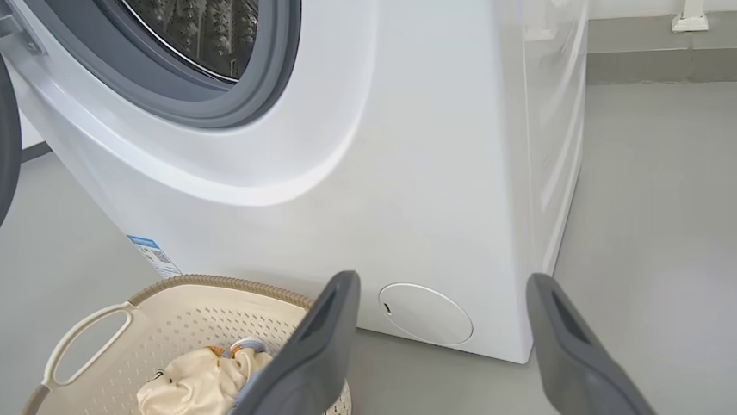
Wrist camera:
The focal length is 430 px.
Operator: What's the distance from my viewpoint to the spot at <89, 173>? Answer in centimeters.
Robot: 54.5 centimeters.
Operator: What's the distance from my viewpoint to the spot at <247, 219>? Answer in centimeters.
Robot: 45.2 centimeters.
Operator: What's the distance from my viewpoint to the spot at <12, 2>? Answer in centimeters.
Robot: 42.2 centimeters.
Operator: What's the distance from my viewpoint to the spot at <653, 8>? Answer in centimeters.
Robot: 80.7 centimeters.
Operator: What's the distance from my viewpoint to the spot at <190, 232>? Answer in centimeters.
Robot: 52.9 centimeters.
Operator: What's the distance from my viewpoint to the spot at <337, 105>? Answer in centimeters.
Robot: 31.2 centimeters.
